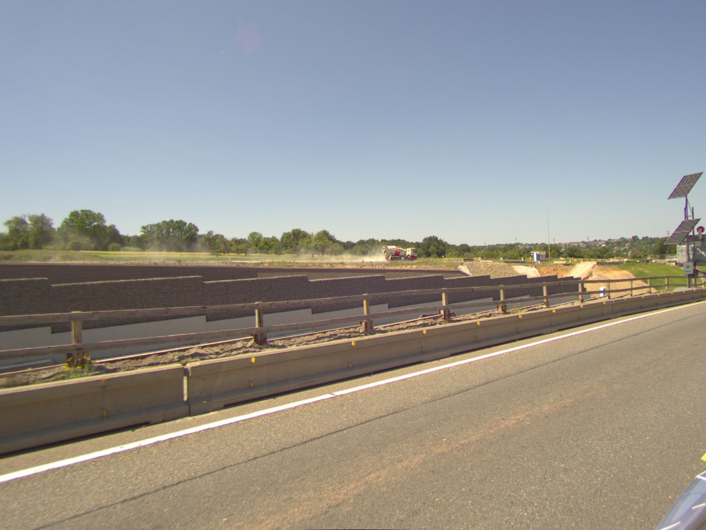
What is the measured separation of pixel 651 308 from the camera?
14.2 m

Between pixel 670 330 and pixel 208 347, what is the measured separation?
102 feet

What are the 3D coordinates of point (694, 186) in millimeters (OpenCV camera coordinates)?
(17899, -3979, 22693)

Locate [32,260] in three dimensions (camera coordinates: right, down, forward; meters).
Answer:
(-48.83, -0.70, 67.25)

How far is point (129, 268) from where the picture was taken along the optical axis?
75574mm

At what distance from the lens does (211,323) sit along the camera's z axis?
115 feet

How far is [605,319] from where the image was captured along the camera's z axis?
37.9 ft

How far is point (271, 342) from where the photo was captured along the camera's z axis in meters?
33.3

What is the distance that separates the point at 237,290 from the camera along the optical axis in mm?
36743

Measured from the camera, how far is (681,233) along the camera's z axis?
893 inches

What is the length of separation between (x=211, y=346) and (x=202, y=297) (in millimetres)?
3795

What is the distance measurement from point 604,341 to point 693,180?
2077 centimetres

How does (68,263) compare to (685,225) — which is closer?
(685,225)

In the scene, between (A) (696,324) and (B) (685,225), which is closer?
(A) (696,324)

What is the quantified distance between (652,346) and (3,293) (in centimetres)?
3304

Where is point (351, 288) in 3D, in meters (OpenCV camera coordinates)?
(-0.11, 2.30, 44.62)

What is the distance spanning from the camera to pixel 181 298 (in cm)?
3386

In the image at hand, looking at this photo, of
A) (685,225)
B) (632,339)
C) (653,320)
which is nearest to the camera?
(632,339)

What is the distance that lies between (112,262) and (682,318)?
8228 cm

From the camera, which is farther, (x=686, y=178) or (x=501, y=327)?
(x=686, y=178)

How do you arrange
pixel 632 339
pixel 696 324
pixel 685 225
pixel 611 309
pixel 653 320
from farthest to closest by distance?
pixel 685 225 > pixel 611 309 > pixel 653 320 > pixel 696 324 > pixel 632 339

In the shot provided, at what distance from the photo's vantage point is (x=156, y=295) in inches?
1288

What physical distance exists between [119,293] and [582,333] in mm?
30573
